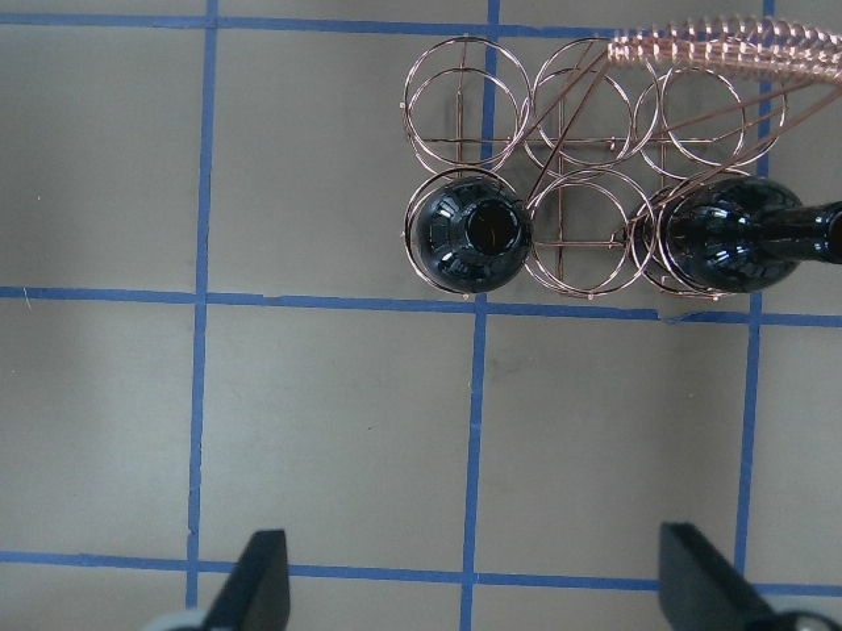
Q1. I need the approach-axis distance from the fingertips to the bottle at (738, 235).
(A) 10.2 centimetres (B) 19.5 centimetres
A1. B

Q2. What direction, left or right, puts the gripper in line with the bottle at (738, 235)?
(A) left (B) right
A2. B

